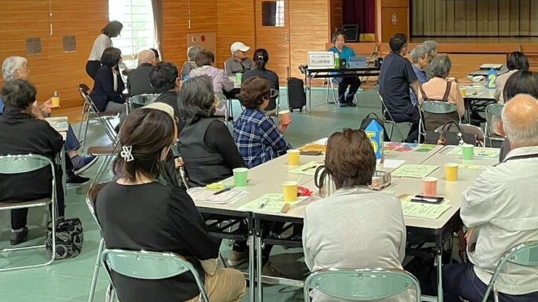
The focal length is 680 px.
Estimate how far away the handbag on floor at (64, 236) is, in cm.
442.2
